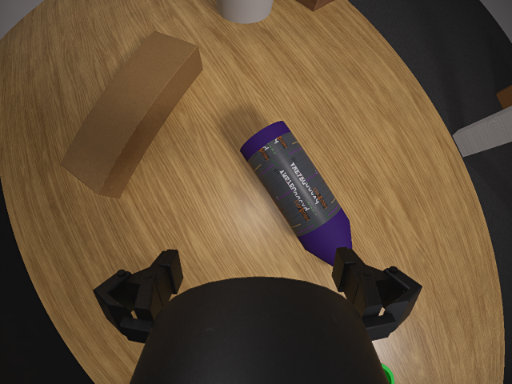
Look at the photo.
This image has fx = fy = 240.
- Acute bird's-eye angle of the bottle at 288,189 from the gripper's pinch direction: 57°
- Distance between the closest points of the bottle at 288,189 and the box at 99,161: 4.2 in
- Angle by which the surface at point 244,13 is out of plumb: 1°
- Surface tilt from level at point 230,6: 89°
